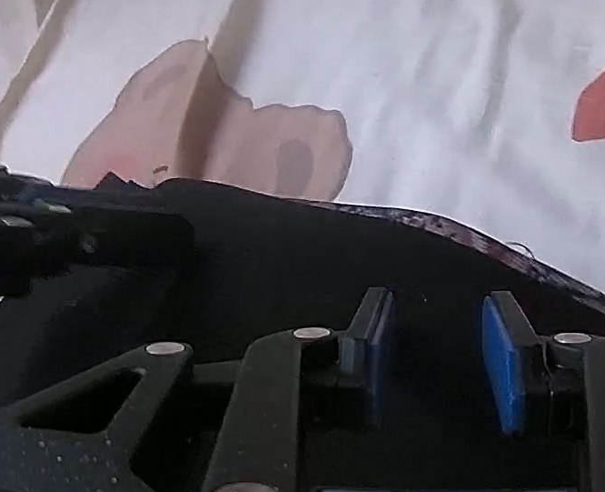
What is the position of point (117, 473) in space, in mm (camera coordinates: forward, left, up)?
(66, 20, -24)

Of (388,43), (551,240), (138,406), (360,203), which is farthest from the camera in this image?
(388,43)

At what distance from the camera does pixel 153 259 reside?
20.1cm

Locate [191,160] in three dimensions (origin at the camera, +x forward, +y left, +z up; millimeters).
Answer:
(339, 57, 42)

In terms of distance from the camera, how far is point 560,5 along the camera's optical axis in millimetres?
298

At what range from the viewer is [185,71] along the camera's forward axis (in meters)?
0.390

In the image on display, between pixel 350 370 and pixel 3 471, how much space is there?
52mm

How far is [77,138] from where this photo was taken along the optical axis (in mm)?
403

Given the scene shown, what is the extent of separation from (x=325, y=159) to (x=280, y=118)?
45mm

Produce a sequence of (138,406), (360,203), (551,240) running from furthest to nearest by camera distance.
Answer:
1. (360,203)
2. (551,240)
3. (138,406)

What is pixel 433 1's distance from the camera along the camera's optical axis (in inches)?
13.41

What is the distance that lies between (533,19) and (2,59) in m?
0.427

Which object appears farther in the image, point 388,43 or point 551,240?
point 388,43

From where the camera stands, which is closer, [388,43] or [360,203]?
[360,203]

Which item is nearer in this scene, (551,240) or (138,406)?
(138,406)

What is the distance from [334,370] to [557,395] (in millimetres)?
32

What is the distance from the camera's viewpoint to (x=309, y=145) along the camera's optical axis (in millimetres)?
314

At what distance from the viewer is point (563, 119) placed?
25.8 centimetres

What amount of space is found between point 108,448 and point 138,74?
1.233ft

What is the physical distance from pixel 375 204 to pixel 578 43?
12.0cm

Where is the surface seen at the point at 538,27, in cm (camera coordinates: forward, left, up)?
(29.7, -11.1, 10.4)

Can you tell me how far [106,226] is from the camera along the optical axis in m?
0.196

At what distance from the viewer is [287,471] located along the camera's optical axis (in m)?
0.066
